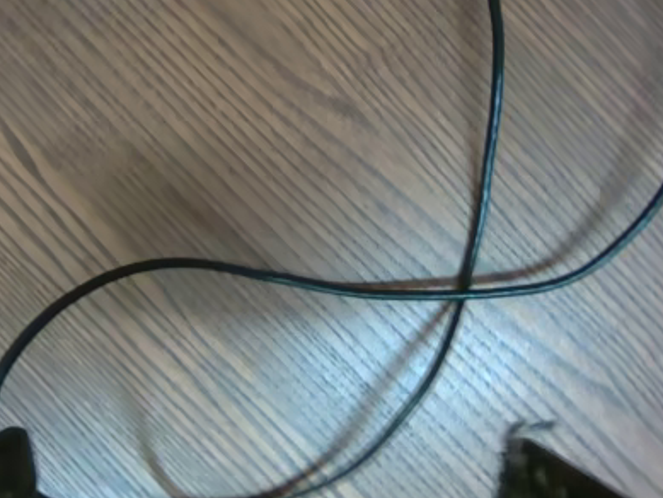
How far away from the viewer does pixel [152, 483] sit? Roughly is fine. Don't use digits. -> Two hundred fifty-six millimetres
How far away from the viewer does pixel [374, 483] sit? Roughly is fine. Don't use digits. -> Two hundred sixty-seven millimetres
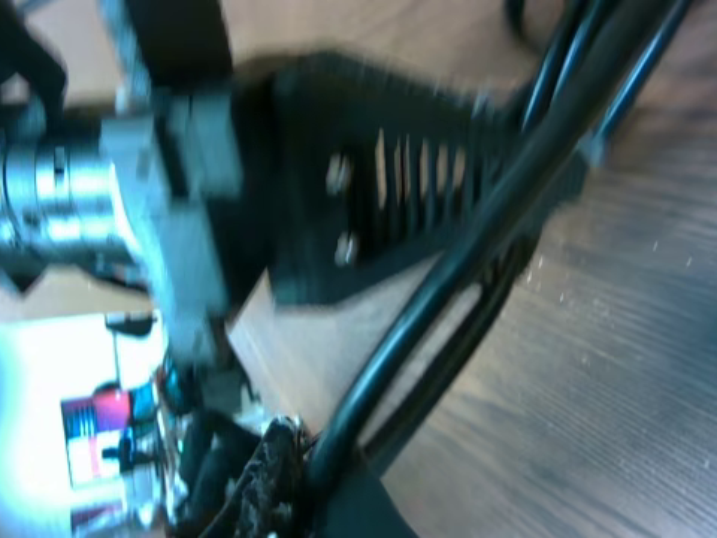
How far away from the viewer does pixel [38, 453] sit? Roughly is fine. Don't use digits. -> Two thousand seven hundred nine millimetres
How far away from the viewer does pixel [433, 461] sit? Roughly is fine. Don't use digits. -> Three hundred twenty-six millimetres
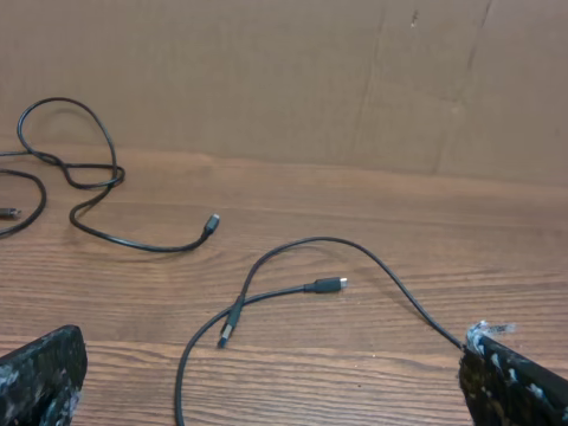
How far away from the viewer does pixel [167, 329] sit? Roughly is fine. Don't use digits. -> Three hundred four millimetres
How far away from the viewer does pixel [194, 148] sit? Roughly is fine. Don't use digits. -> Six hundred ten millimetres
